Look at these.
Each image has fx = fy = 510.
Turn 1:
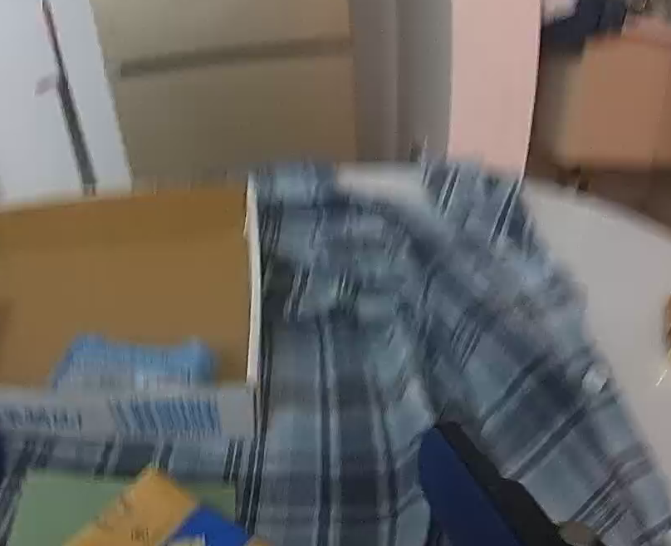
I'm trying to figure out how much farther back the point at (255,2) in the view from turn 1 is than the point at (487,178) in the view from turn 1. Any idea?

0.499 m

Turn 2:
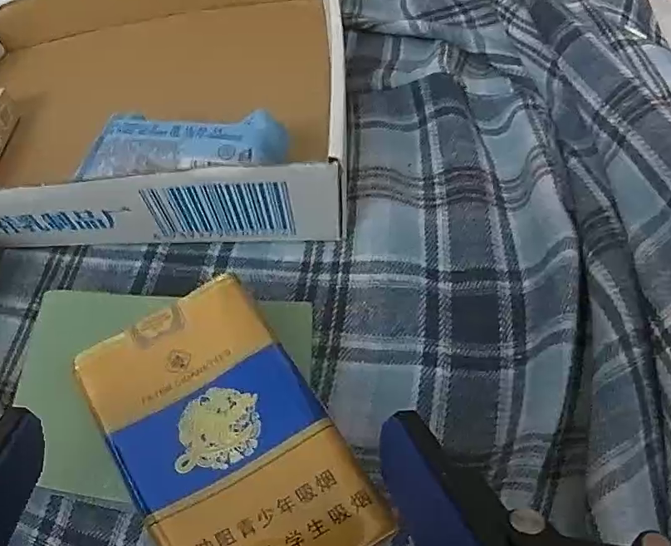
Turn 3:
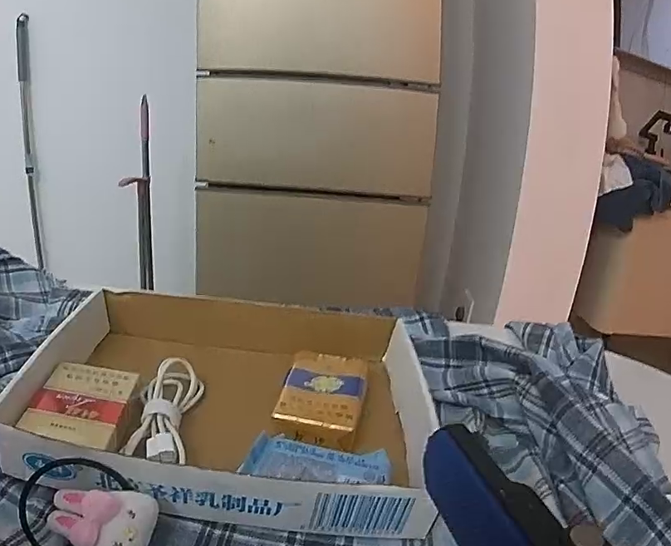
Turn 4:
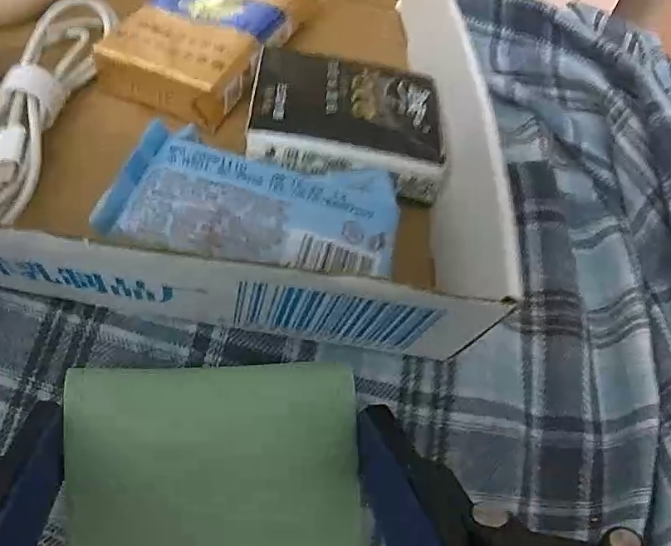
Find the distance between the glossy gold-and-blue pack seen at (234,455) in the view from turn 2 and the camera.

0.115 m

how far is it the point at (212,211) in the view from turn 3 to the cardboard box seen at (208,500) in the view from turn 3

0.929 m

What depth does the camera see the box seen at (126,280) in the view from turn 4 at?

0.111 m

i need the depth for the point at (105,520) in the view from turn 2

0.127 m

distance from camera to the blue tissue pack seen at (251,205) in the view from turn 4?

0.123 m

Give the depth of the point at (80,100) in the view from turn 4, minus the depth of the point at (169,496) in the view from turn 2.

0.055 m

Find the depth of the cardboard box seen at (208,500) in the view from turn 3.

0.223 m

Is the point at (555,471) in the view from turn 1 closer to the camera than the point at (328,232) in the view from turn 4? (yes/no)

no

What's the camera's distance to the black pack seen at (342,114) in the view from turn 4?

0.156 m

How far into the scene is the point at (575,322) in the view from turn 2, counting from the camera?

0.140 m

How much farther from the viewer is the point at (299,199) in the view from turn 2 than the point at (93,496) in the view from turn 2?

0.038 m

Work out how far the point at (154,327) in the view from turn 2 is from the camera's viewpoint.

0.134 m

